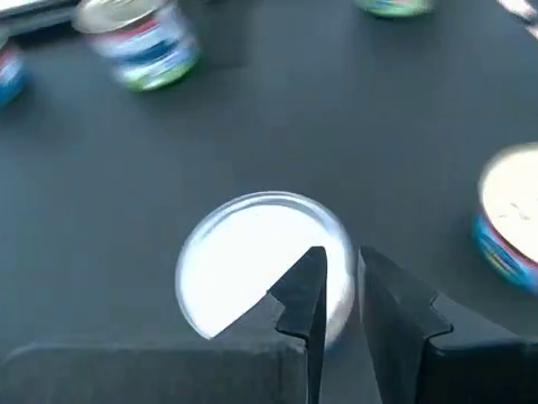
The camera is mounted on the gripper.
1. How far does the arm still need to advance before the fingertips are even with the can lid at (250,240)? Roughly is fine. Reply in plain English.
Looking down the gripper's axis, the fingertips are behind the can lid at (250,240) by 7 centimeters.
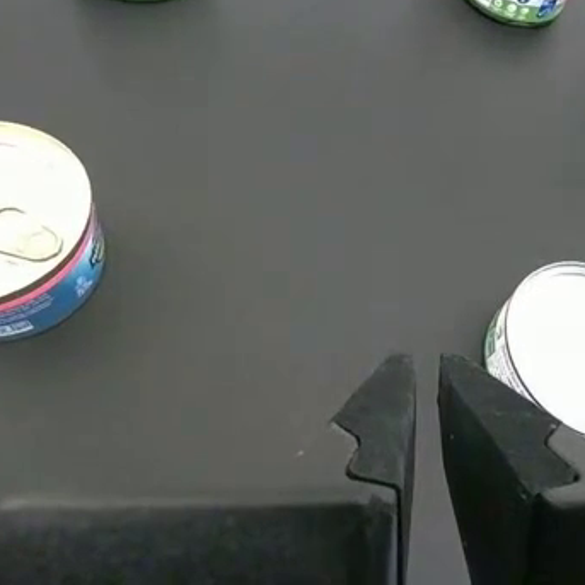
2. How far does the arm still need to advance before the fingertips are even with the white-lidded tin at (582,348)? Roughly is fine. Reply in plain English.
Looking down the gripper's axis, the fingertips are behind the white-lidded tin at (582,348) by 13 centimeters.
